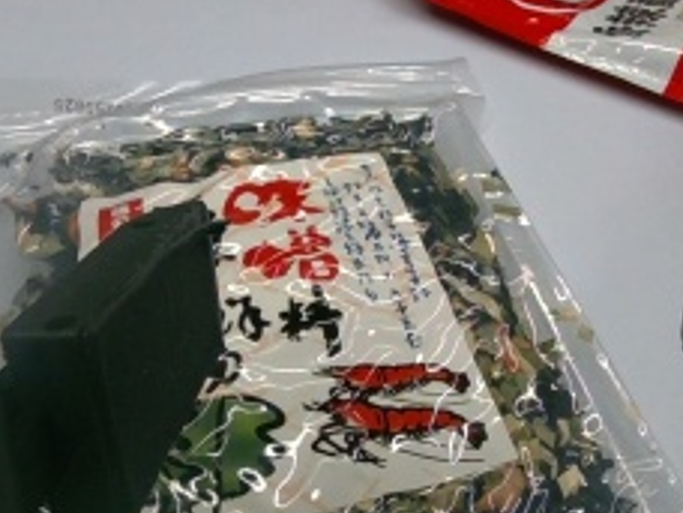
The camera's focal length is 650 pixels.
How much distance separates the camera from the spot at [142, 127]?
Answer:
0.246 m.
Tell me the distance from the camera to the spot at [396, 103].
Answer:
0.258 m.
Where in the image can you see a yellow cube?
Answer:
No yellow cube in this image.
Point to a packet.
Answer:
[378, 409]
